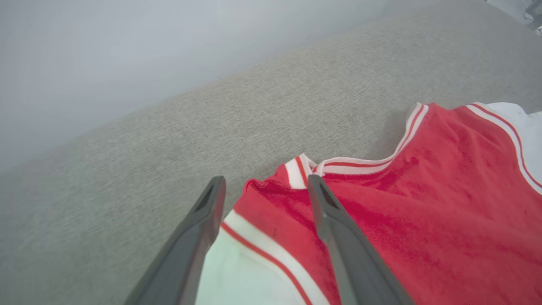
(1) How distant is the surface at x=327, y=106 from the collar @ x=360, y=163 (cm)? Use a full sentence.
Solution: In the real scene, the collar @ x=360, y=163 and the surface at x=327, y=106 are separated by 7.7 cm, point to point.
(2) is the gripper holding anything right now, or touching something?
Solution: not clearly holding anything, its fingers are over the red and white cloth
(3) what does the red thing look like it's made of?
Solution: soft fabric
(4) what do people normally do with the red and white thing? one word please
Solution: wear
(5) Hey, which is nearer the camera, the collar @ x=360, y=163 or the surface at x=327, y=106? Use a full sentence.
Solution: In the depth comparison of the collar @ x=360, y=163 and the surface at x=327, y=106, the closer one is the collar @ x=360, y=163.
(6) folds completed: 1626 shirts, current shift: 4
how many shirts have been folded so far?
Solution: 1626 shirts
(7) Please report the distance between the lens and the surface at x=55, y=186. Give it in cm. Tell me briefly.
Solution: The depth of the surface at x=55, y=186 is 18.1 cm.
